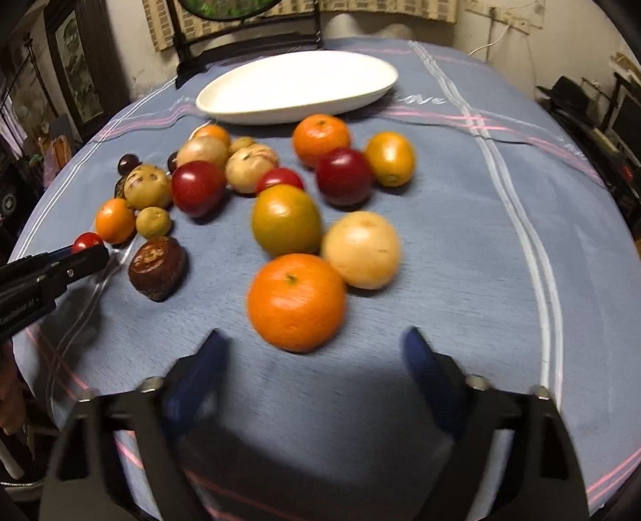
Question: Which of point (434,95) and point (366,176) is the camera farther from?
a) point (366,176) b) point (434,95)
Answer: b

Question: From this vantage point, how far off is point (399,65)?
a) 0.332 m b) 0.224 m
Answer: a

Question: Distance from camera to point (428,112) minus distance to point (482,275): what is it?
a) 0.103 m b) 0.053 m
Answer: a

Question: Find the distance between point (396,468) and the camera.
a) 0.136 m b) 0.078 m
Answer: b

